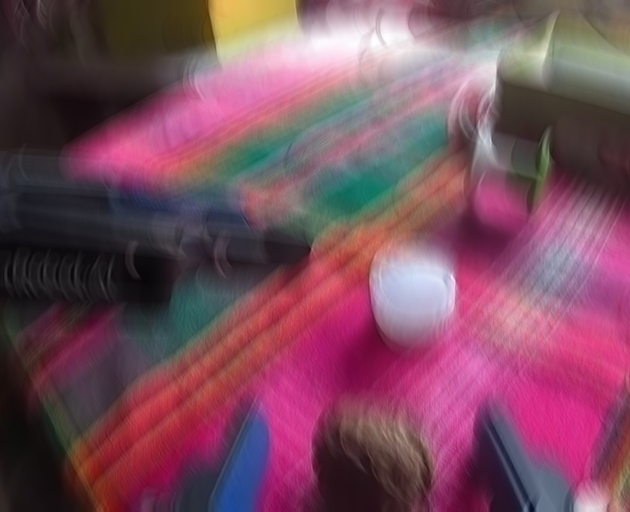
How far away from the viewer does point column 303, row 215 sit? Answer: roughly 21.1 cm
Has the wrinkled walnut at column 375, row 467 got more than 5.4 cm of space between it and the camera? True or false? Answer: true
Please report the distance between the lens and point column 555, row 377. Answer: roughly 12.5 cm
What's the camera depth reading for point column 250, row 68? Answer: roughly 42.0 cm
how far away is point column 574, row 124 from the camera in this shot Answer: roughly 22.4 cm
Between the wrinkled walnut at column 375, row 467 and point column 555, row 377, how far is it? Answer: roughly 7.1 cm
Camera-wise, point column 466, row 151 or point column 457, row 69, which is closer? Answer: point column 466, row 151
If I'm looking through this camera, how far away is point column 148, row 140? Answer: roughly 32.5 cm
